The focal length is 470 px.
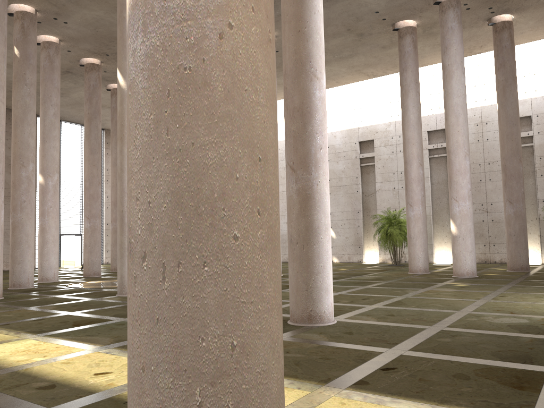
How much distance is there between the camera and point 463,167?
17.0 metres

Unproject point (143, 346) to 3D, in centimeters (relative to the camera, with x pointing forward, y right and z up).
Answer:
(216, -59, -66)

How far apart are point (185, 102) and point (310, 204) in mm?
6277

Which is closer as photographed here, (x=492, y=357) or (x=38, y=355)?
(x=492, y=357)

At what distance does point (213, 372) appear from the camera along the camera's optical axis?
6.83 ft

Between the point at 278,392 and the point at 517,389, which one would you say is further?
the point at 517,389

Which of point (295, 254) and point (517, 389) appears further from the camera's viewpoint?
point (295, 254)

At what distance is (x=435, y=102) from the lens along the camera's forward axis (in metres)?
26.2

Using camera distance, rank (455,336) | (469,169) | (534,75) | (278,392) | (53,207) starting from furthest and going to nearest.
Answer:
(534,75)
(53,207)
(469,169)
(455,336)
(278,392)

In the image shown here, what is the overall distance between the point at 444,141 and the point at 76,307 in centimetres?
2129

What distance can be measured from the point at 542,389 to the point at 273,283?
3678 mm

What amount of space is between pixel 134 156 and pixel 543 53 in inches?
1034

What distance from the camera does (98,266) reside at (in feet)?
73.1

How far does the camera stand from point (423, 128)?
86.9ft

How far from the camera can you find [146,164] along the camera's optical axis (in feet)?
7.26

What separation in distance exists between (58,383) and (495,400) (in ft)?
14.6

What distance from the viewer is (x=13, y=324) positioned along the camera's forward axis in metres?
9.10

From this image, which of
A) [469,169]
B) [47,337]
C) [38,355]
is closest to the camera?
[38,355]

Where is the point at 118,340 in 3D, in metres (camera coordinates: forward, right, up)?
(7.38, -2.40, -2.13)

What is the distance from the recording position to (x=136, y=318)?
2217 millimetres

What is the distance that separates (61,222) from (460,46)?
28175 mm

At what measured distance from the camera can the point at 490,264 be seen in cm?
2349

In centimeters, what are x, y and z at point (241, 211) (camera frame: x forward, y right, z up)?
(219, -14, -3)
